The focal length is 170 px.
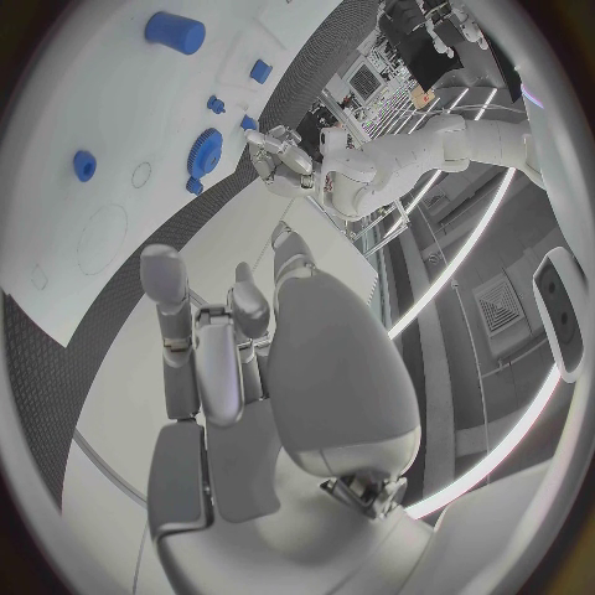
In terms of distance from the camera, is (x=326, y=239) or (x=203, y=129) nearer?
(x=203, y=129)

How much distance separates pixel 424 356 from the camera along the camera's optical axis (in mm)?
2058

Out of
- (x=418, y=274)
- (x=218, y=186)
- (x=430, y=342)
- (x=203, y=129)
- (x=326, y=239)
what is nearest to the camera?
(x=203, y=129)

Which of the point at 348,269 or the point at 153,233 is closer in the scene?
the point at 153,233

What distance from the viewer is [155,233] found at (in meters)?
0.195

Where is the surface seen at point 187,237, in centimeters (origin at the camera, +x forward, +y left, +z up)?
(33.4, 24.0, 11.1)

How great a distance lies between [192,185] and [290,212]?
125.5cm

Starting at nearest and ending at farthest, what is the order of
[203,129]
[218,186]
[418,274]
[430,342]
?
[203,129]
[218,186]
[430,342]
[418,274]

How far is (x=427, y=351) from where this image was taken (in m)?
2.036

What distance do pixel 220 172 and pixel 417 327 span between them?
3.012m

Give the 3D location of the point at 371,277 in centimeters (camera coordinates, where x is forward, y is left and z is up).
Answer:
(152.9, -76.8, 16.1)

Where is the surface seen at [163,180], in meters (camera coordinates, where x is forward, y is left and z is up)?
(0.145, 0.152, 0.111)

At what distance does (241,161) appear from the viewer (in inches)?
13.48

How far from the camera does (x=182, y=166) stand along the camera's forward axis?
0.538 ft

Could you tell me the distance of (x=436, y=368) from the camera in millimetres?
1783

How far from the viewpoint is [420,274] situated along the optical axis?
2.438 m

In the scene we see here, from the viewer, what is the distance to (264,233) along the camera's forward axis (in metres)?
1.352

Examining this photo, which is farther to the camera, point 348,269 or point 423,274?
point 423,274

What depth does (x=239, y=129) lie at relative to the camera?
230mm

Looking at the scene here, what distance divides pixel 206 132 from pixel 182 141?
40 millimetres

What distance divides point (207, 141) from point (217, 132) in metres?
0.022

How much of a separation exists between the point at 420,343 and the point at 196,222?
300.2cm

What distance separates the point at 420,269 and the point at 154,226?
3387 mm
